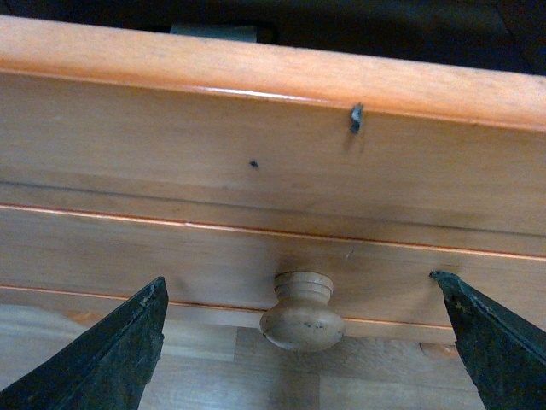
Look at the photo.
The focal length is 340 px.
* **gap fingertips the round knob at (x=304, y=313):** 1.0 centimetres
